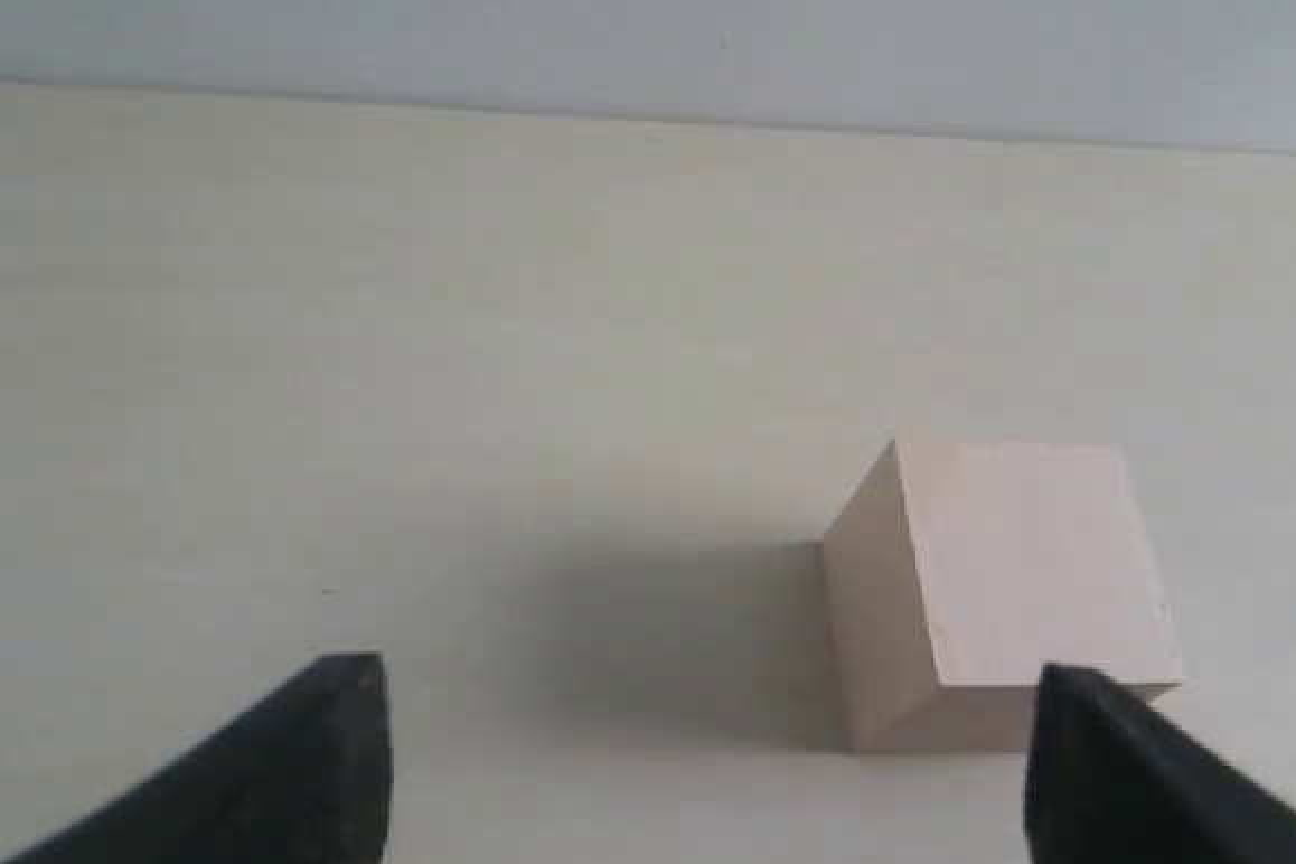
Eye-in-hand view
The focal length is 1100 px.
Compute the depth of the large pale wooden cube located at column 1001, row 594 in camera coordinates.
~13 inches
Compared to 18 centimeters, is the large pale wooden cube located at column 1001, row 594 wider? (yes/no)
no
